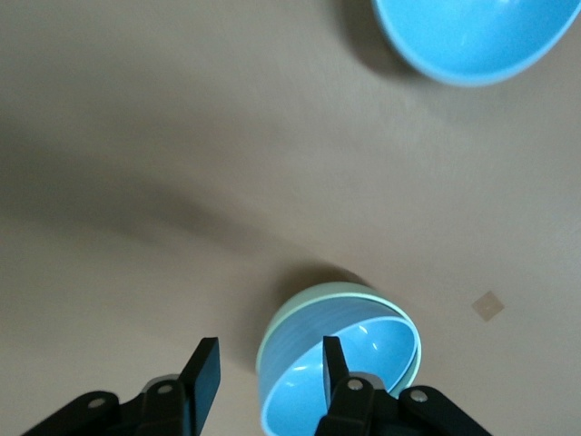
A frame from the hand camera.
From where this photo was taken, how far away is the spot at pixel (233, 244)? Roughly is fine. 30 centimetres
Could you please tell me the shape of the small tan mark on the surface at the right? It is roughly a square turned like a diamond.
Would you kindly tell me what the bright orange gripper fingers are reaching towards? The gripper fingers are black, not orange.
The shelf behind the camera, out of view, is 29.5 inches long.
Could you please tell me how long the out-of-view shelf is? 29.5 inches
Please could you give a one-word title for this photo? Bowls
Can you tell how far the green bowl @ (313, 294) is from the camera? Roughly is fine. 27 centimetres
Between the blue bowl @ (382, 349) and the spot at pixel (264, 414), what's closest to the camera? The spot at pixel (264, 414)
